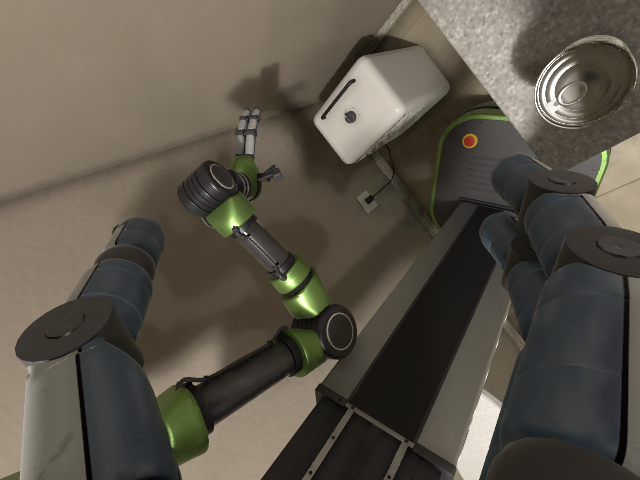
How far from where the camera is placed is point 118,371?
6.7 cm

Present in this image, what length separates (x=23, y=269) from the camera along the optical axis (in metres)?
0.700

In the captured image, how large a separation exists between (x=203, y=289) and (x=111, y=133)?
43.7 cm

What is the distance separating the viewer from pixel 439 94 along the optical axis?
1185 mm

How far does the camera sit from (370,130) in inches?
41.44

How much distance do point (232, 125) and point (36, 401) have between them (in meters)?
1.199

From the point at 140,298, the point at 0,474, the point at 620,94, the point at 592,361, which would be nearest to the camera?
the point at 592,361

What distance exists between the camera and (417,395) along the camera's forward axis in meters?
0.579

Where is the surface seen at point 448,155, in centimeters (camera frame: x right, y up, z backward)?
(45.2, 29.7, -116.0)

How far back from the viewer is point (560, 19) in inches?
14.63

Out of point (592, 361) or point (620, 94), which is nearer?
point (592, 361)

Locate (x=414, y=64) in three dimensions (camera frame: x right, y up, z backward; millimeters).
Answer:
(327, 607, -1140)

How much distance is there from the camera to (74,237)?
775mm

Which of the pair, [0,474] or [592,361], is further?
[0,474]

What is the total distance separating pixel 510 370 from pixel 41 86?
71.69 inches

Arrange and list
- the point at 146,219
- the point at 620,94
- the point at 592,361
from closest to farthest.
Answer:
the point at 592,361, the point at 146,219, the point at 620,94

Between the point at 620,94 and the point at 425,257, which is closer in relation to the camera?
the point at 620,94

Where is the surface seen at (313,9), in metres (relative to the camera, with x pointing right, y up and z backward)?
(-0.017, 0.620, -0.887)

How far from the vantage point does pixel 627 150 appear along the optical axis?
1.071 m

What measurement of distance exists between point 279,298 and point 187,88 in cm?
61.8

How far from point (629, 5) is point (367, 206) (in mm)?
1064

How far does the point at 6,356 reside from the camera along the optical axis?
0.633 m

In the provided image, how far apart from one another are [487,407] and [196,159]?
1.044 m
